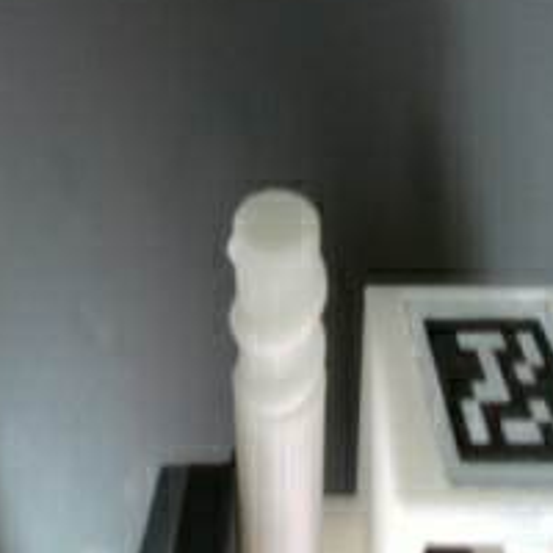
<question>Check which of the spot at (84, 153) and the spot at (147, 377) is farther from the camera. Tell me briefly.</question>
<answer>It's the spot at (147, 377).</answer>
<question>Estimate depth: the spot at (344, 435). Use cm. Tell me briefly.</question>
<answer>That's 13.9 cm.</answer>
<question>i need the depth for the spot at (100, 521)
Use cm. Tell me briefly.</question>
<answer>It's roughly 15.3 cm from the lens.</answer>
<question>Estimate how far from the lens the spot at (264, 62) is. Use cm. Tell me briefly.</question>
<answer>It's roughly 10.6 cm from the lens.</answer>
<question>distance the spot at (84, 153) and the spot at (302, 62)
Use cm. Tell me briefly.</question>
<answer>Estimated: 5.8 cm.</answer>
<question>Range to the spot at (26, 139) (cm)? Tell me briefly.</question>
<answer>The depth is 11.4 cm.</answer>
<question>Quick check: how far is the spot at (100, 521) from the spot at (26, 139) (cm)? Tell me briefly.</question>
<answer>7.8 cm or so.</answer>
